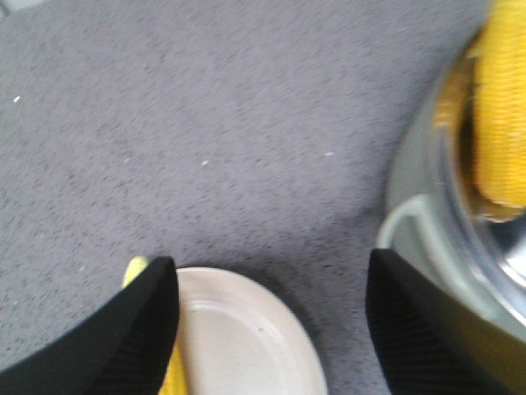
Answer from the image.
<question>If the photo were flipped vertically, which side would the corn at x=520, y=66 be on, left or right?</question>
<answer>right</answer>
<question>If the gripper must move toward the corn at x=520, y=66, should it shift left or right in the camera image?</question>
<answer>right</answer>
